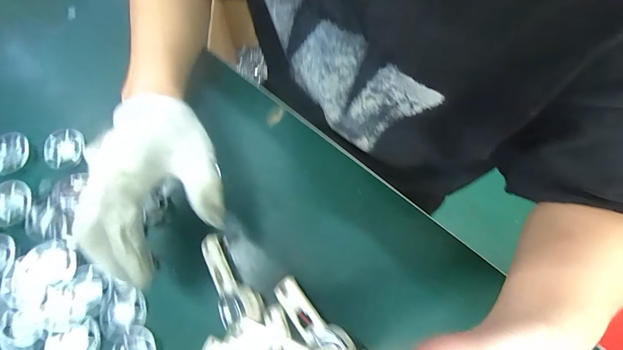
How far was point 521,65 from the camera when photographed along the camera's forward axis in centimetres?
18.8

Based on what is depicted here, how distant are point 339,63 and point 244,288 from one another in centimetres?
23.0

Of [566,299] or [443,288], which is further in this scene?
[443,288]

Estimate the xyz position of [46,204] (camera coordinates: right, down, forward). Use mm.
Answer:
(-278, 31, 312)

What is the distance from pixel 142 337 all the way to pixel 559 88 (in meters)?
0.379

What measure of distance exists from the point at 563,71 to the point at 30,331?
454 mm

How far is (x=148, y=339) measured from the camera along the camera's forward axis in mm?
273

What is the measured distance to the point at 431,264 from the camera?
0.314m

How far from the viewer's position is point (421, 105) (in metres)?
0.289

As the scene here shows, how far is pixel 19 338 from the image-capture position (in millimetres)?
261

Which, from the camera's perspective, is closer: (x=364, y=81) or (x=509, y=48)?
(x=509, y=48)

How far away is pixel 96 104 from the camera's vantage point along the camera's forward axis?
0.589 m

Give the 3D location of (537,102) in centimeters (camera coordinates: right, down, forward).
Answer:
(15.3, -4.9, 20.0)

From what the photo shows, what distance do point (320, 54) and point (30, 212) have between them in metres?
0.337

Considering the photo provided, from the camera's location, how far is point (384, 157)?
1.177 feet

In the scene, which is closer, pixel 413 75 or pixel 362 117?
pixel 413 75

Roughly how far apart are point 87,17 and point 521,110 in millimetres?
749

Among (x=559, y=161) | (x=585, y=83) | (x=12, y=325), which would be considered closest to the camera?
(x=585, y=83)

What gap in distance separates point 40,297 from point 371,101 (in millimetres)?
365

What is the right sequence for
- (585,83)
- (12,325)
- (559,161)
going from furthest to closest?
(12,325) → (559,161) → (585,83)

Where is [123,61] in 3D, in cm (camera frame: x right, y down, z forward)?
(-43.8, -26.5, 69.2)

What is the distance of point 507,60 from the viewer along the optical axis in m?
0.191

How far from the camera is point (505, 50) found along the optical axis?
0.187 m
